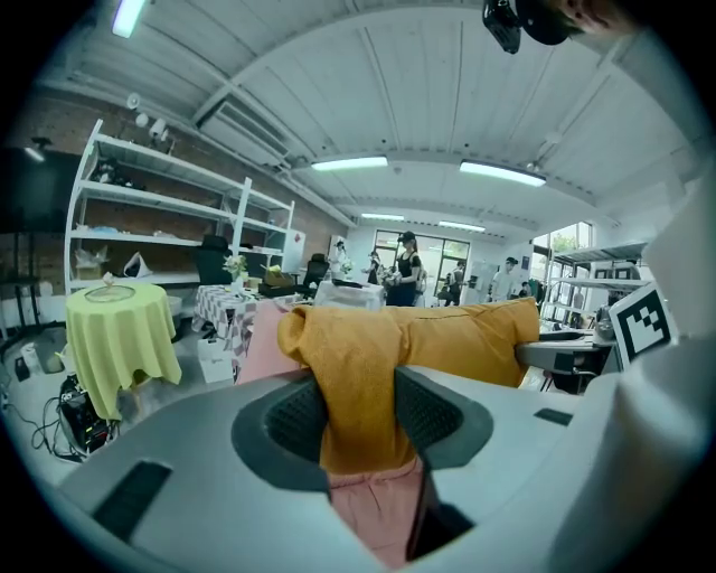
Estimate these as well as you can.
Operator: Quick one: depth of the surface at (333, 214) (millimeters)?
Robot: Close to 4600 millimeters.
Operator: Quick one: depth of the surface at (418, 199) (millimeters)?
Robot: Close to 3784 millimeters.
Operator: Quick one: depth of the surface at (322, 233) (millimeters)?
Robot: Close to 4765 millimeters.
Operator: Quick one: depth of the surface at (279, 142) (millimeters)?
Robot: Close to 1888 millimeters.
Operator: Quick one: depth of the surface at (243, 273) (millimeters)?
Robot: Close to 1333 millimeters.
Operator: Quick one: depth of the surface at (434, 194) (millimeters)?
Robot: Close to 3332 millimeters.
